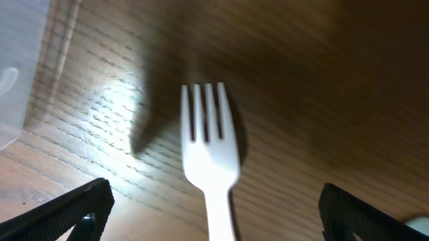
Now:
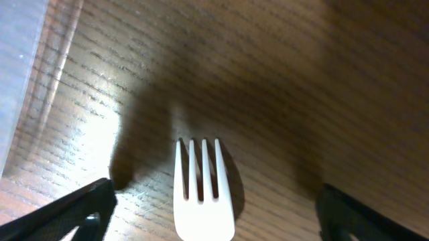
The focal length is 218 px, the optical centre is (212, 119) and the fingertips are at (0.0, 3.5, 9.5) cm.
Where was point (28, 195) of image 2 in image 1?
[45, 147]
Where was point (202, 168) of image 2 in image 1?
[207, 111]
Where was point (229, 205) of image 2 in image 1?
[233, 145]
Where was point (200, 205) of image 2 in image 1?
[206, 146]
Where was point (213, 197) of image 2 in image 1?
[218, 137]
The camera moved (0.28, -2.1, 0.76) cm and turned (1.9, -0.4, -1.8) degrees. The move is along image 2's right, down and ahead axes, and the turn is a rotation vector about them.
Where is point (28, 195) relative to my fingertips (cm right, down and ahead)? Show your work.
Same point in image 1: (45, 147)
Lens distortion: small
Corrected for the turn = (45, 147) rotated by (-1.9, 0.4, 1.8) degrees = (46, 149)
Parallax in y = 149 − 195 = -46 px
Pixels from centre = 149 − 119 = 30 px
Depth = (focal length × move down − pixels from centre × move ahead) / parallax = (218 × (-2.1) − 30 × 0.76) / (-46) = (-457.8 − 22.8) / (-46) = -480.6 / (-46) = 10.4 cm
Right of the camera = (x − centre x) × depth / focal length = (28 − 212) × 10.4 / 218 = -8.8 cm
Down from the camera = (y − centre y) × depth / focal length = (195 − 119) × 10.4 / 218 = 3.6 cm
From the fingertips = (right, down, depth) − fingertips = (-8.8, 3.6, 10.4) − (0.0, 3.5, 9.5) = (-8.8, 0.1, 0.9) cm
Between the fingers? no
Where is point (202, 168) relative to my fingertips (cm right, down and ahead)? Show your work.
Same point in image 1: (207, 111)
Lens distortion: small
Corrected for the turn = (207, 111) rotated by (-1.9, 0.4, 1.8) degrees = (209, 118)
Parallax in y = 118 − 168 = -50 px
Pixels from centre = 118 − 119 = -1 px
Depth = (focal length × move down − pixels from centre × move ahead) / parallax = (218 × (-2.1) − (-1) × 0.76) / (-50) = (-457.8 − (-0.76)) / (-50) = -457.04 / (-50) = 9.1 cm
Right of the camera = (x − centre x) × depth / focal length = (202 − 212) × 9.1 / 218 = -0.4 cm
Down from the camera = (y − centre y) × depth / focal length = (168 − 119) × 9.1 / 218 = 2.0 cm
From the fingertips = (right, down, depth) − fingertips = (-0.4, 2.0, 9.1) − (0.0, 3.5, 9.5) = (-0.4, -1.5, -0.4) cm
Between the fingers? maybe
